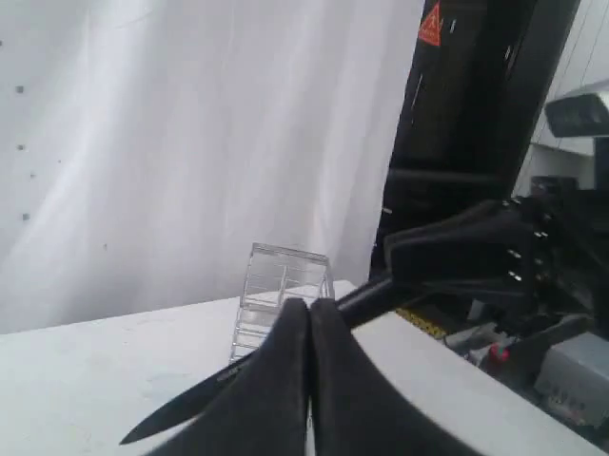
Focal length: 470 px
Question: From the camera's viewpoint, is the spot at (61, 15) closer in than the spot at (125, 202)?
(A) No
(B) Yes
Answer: B

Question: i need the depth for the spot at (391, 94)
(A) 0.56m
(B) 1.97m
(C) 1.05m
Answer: C

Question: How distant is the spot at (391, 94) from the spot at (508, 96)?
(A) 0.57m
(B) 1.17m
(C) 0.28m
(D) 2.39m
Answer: B

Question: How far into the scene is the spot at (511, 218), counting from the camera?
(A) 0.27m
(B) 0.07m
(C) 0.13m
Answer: A

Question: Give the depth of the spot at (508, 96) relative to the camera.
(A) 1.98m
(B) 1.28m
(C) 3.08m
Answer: A

